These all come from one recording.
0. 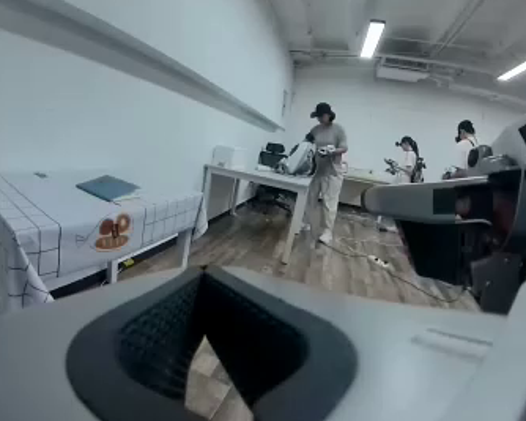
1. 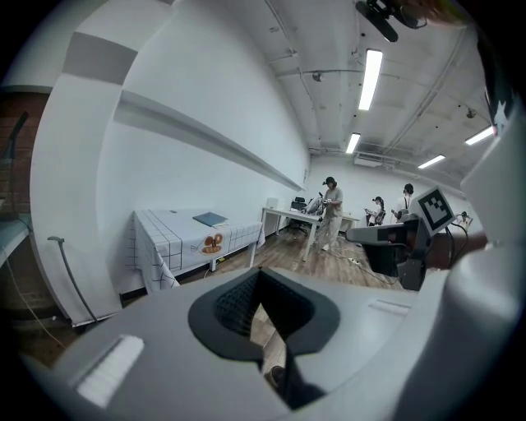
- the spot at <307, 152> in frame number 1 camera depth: 4.20 m.
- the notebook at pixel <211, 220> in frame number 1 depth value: 0.77 m.
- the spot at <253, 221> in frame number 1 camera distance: 1.01 m.
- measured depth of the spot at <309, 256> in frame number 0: 2.56 m.
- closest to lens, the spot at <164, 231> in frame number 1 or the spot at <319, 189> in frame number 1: The spot at <164, 231> in frame number 1.
